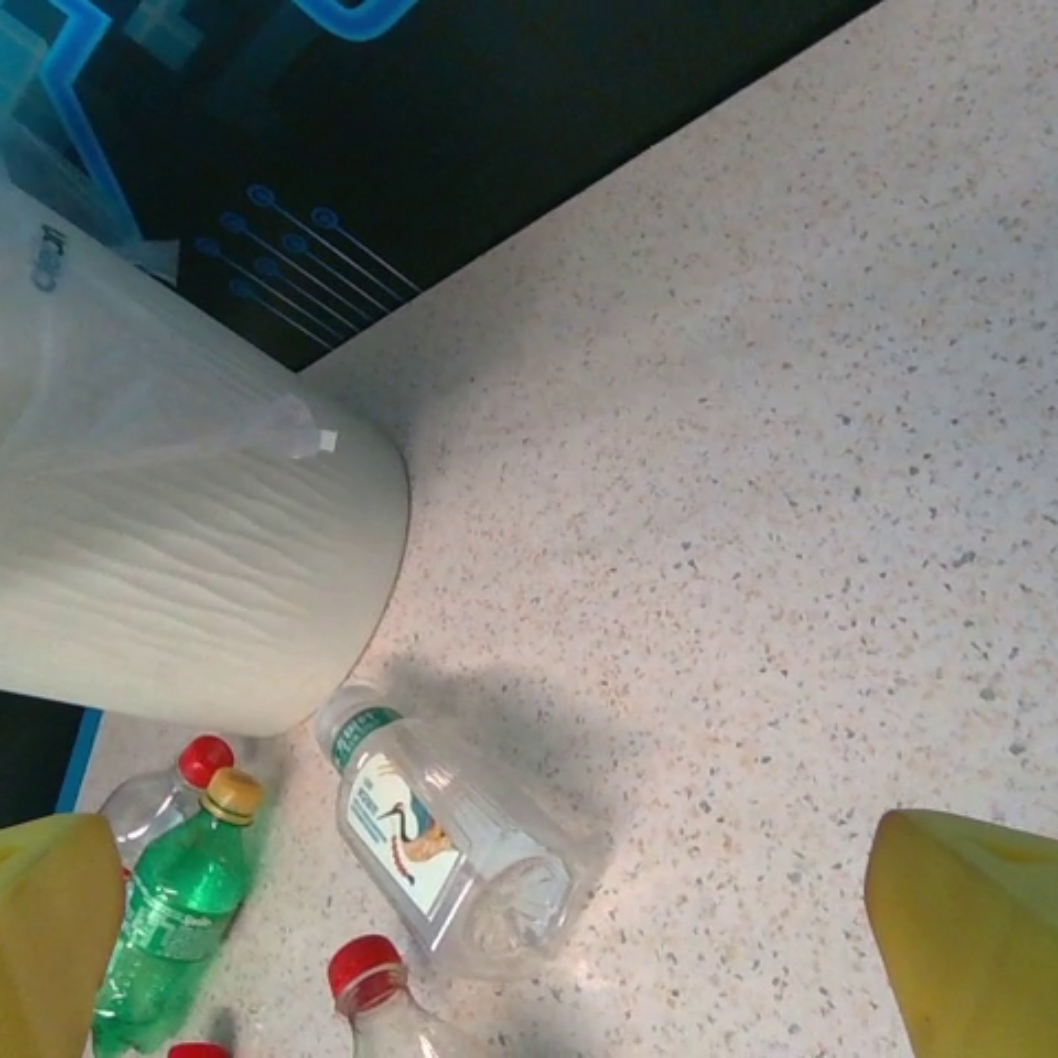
If a cloth is pulled across the picture starting from the left edge, which gets covered first: the green bottle at (195, 871) or the small bottle at (459, 843)? -> The green bottle
If the small bottle at (459, 843) were slid straight toward the green bottle at (195, 871), would it move right or left across the image? -> Left
If the camera's view of one object were obstructed by the other after lining them up, which would be getting obstructed, the small bottle at (459, 843) or the green bottle at (195, 871)? -> The green bottle
Which of the green bottle at (195, 871) or the small bottle at (459, 843) would a ball rolled straight from the camera at constant speed take longer to hit, if aimed at each in turn? -> The green bottle
